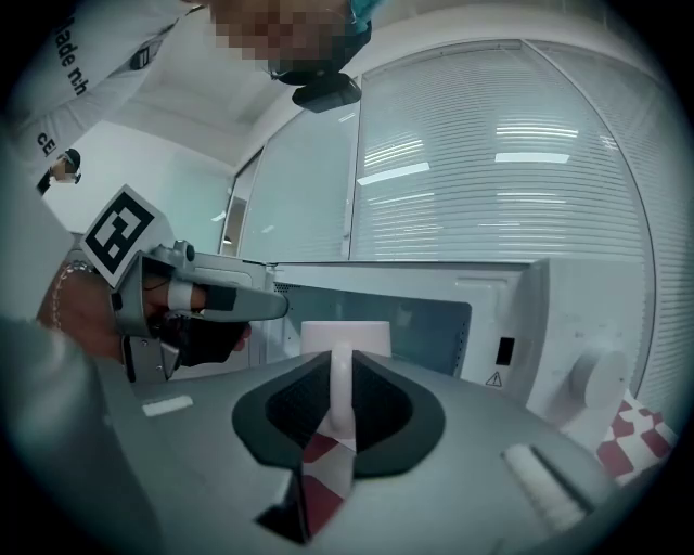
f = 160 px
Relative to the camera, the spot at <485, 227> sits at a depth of 37.8 cm.
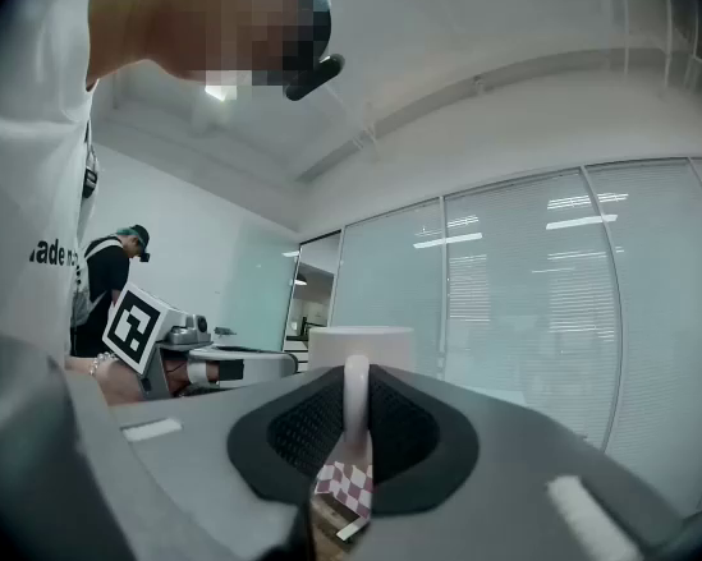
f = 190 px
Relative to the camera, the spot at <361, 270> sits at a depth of 199.7 cm.
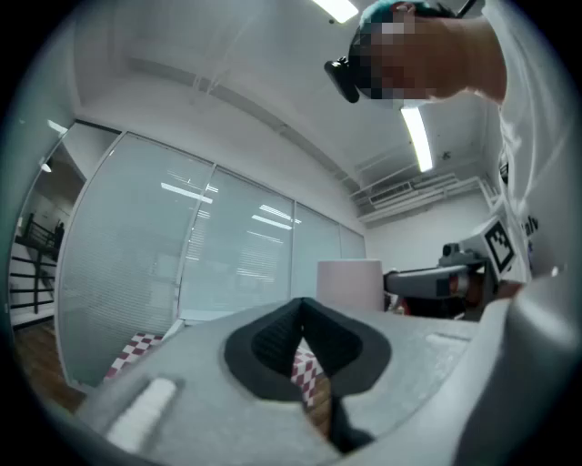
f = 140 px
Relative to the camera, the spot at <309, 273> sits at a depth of 193.7 cm.
